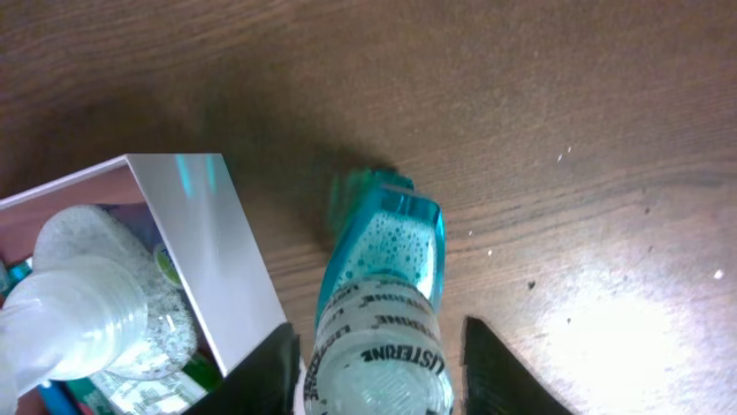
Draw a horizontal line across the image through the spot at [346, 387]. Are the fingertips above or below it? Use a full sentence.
The fingertips appear above the spot at [346, 387] in the image.
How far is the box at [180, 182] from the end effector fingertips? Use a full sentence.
The separation between the fingertips and the box at [180, 182] measures 13.4 centimetres.
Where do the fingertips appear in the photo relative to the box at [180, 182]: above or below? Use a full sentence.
The fingertips appear below the box at [180, 182] in the photo.
